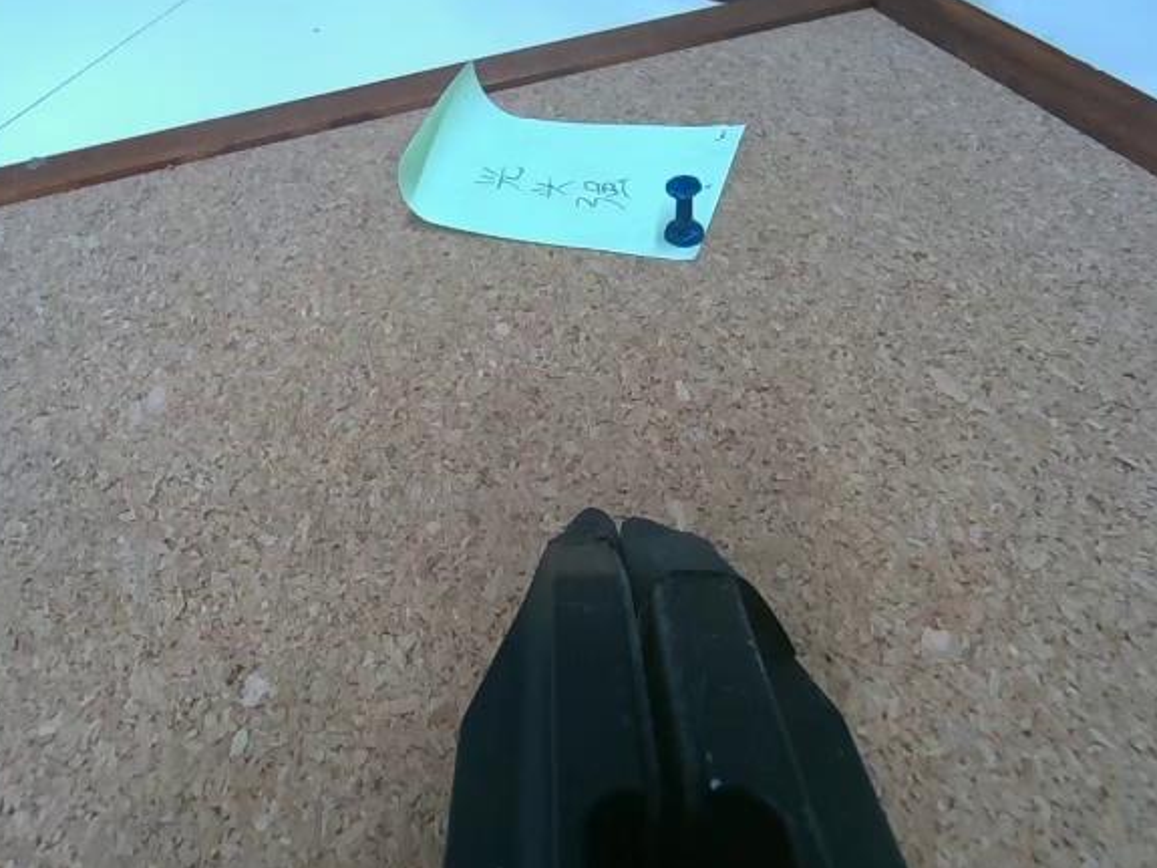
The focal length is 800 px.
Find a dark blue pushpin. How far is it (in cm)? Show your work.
Position in the image: (683, 214)
Edges: (685, 176), (685, 246)
Size in the image = 246 − 176 = 70 px
True size ≈ 1.4 cm
Distance from the camera = focal length × true size / size in the image = 800 × 1.4 / 70 = 16.0 cm
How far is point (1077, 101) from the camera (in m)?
0.177
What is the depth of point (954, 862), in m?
0.082
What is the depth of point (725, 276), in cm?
15.1
